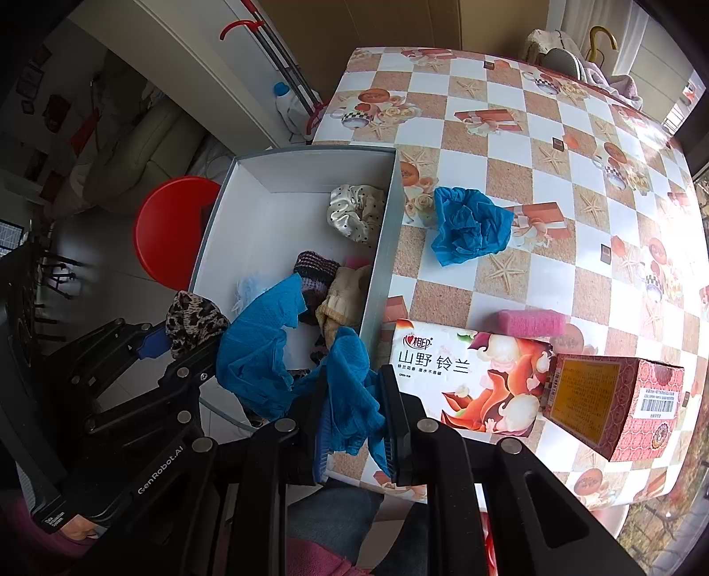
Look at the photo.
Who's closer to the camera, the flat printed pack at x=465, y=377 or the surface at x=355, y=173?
the flat printed pack at x=465, y=377
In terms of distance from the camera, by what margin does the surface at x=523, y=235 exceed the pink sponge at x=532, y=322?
roughly 5.2 cm
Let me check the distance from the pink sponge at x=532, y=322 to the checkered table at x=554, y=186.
roughly 20.5 cm
